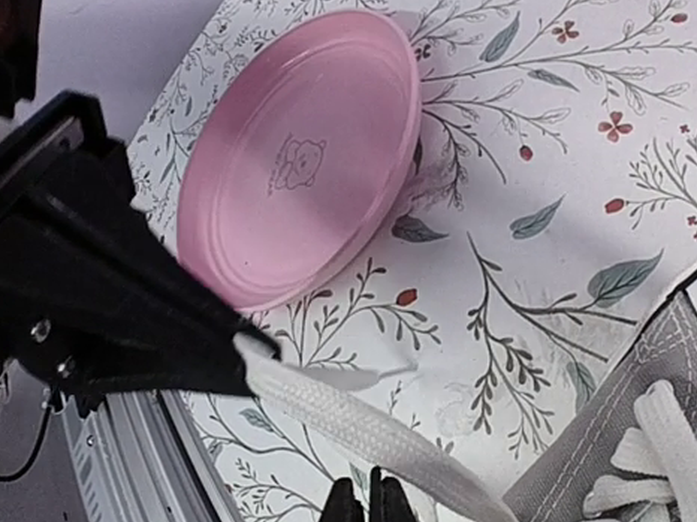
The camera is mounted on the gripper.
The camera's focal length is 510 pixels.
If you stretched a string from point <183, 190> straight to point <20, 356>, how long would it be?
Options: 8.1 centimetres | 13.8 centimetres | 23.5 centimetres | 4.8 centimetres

23.5 centimetres

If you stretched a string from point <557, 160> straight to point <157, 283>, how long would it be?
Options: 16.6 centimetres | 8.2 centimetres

16.6 centimetres

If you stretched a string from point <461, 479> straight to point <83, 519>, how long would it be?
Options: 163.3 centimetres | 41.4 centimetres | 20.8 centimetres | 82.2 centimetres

41.4 centimetres

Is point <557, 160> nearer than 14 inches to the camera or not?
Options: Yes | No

Yes

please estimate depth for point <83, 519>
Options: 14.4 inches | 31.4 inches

14.4 inches

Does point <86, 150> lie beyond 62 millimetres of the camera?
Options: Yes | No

Yes

